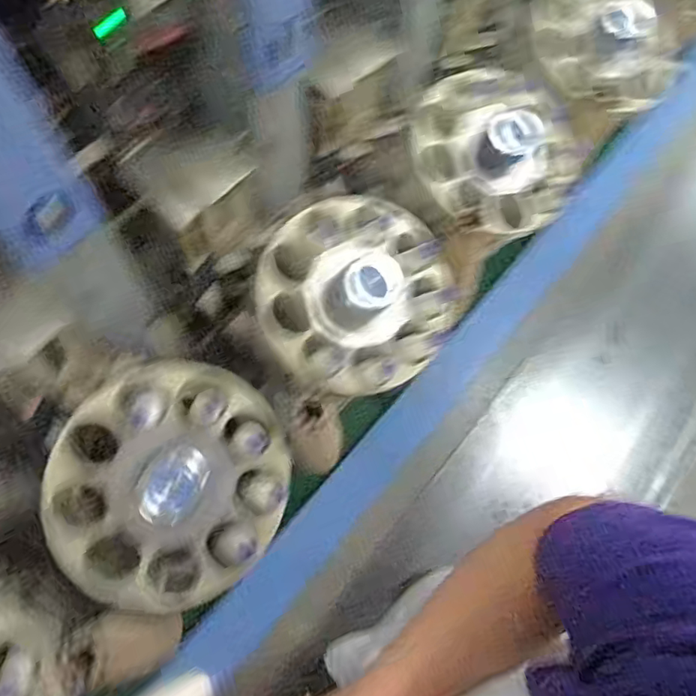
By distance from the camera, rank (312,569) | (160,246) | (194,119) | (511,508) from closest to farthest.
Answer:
(194,119)
(160,246)
(312,569)
(511,508)

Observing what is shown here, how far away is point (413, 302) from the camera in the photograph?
72.6 cm

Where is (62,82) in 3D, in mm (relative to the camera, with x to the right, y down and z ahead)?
(-321, -298, 623)

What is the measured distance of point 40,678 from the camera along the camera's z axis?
0.557m

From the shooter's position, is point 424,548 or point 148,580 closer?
point 148,580

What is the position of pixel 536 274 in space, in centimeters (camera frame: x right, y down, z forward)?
(49.9, -19.3, 145.4)

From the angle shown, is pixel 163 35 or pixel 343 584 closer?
pixel 163 35

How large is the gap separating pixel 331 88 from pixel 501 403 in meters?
1.000

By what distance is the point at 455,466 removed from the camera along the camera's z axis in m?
1.518

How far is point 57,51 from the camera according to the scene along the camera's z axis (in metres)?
0.595

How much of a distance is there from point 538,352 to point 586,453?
0.350 metres

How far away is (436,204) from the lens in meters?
0.783

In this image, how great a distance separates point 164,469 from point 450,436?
3.476ft

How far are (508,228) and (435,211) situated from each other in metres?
0.114

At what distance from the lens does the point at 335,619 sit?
4.405 ft

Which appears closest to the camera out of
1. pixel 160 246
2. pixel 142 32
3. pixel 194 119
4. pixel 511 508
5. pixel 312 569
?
pixel 142 32

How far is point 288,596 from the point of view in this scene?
129.9cm

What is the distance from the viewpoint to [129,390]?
0.615 metres

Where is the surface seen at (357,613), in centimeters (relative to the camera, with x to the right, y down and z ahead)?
(2.3, 65.5, 136.5)

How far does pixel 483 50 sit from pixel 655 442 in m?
1.181

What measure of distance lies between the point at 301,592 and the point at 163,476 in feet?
2.909

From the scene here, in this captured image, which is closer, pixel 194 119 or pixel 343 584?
pixel 194 119

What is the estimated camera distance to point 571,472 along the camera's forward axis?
1.609 m
